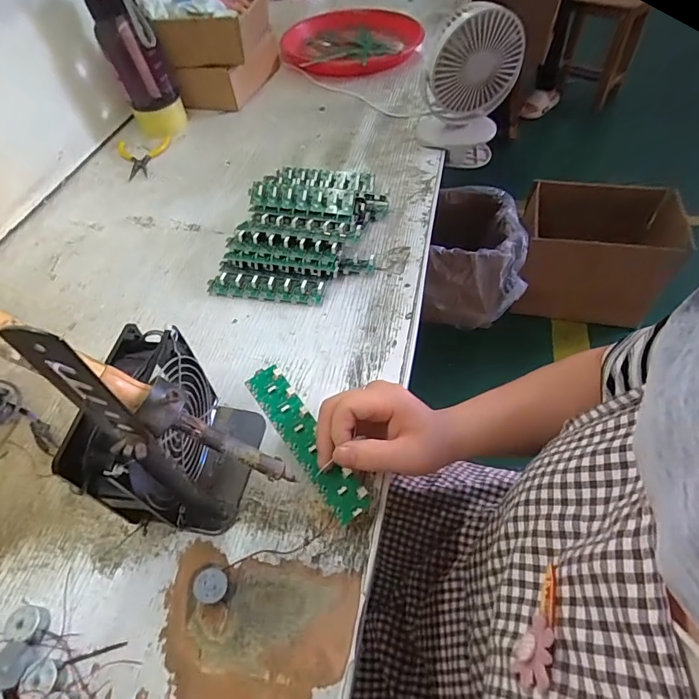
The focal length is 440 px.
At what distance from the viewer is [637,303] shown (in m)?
1.34

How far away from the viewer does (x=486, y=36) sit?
1.707 feet

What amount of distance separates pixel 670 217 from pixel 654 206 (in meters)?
0.05

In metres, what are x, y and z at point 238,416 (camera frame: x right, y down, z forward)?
(-0.106, 0.064, 0.420)

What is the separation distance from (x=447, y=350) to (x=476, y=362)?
0.322 ft

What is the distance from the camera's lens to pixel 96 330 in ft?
1.62

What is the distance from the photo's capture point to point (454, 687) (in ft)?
1.29

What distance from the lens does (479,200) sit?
120.8cm

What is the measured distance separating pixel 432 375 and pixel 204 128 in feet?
2.89

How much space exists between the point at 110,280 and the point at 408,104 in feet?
1.86

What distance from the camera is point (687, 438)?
7.9cm

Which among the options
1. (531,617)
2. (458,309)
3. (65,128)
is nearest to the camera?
(531,617)

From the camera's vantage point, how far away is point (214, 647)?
12.29 inches

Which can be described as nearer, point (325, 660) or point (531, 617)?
point (531, 617)

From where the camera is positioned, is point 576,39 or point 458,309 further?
point 576,39

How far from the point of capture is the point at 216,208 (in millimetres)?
634

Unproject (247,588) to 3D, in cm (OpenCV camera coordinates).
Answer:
(-7.6, 17.8, 33.3)

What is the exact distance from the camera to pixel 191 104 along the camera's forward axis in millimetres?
817

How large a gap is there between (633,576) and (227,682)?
261mm

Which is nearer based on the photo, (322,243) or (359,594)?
(359,594)

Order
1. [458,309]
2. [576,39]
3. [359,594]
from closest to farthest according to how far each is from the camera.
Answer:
[359,594] → [458,309] → [576,39]

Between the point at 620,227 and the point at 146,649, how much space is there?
1.30 m

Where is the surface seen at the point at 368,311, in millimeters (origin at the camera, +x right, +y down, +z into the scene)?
(21, -43, 485)
